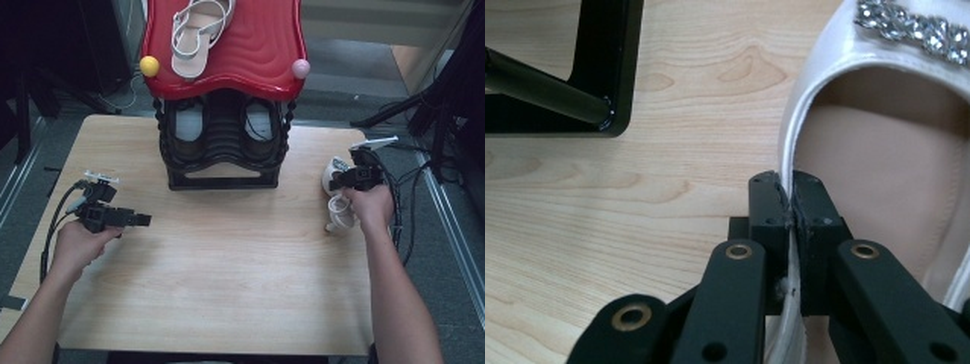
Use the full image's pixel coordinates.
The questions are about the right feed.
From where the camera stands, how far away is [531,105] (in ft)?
0.746

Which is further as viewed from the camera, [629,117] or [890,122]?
[629,117]

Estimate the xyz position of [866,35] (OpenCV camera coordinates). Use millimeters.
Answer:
(43, -46, 99)

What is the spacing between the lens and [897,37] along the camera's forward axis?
0.092 m

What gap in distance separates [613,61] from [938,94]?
0.172 metres

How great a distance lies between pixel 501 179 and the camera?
0.818 feet

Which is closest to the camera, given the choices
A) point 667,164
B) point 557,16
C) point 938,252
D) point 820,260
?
point 820,260

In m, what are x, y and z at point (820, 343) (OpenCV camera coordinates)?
(0.039, 0.067, 0.133)

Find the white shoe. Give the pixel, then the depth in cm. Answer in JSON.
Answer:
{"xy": [890, 228], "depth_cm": 12.9}

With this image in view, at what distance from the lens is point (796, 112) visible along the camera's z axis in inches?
4.22

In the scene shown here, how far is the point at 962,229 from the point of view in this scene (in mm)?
107

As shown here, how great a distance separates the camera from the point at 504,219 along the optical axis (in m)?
0.244

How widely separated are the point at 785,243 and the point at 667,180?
120mm

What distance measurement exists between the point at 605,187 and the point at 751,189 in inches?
5.28

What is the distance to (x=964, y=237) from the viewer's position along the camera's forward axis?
0.106 m

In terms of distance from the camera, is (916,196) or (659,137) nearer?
(916,196)

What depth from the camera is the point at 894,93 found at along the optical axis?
0.133 m
